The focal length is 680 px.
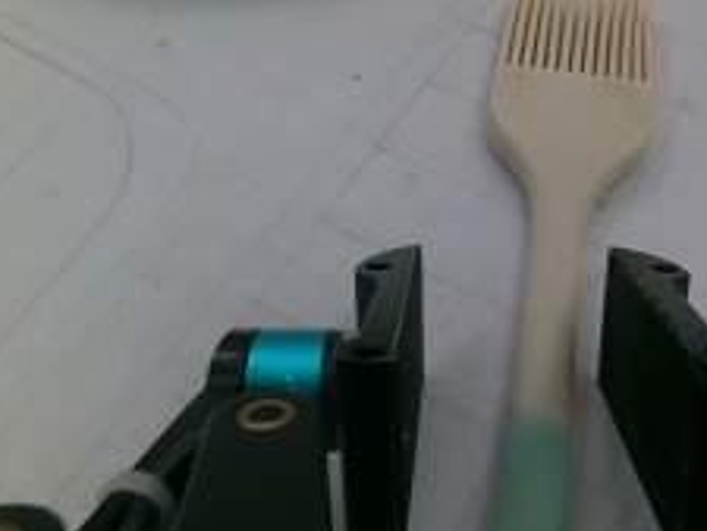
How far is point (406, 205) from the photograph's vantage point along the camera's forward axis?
0.13 metres

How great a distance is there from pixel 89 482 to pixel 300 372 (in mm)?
50

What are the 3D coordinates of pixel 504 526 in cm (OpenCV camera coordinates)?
(2.1, 3.7, 9.4)

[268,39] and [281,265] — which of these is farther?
[268,39]

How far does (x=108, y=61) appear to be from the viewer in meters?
0.15

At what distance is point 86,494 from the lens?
0.353ft

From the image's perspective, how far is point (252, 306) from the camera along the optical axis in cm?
12.0

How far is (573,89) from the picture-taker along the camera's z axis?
0.13m

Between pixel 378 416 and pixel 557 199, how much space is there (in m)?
0.07

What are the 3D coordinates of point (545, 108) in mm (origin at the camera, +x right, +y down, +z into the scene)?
(37, -31, 129)

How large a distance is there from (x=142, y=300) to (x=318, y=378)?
0.186 ft

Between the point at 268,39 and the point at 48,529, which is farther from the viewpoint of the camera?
the point at 268,39

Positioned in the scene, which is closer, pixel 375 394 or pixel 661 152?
pixel 375 394

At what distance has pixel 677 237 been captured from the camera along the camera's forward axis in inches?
4.63

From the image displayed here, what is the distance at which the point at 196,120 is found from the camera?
14.3cm

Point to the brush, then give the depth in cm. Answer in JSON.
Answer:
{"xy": [567, 193], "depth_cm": 12.0}

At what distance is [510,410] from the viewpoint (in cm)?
10.4

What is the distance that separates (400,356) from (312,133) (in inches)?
2.98
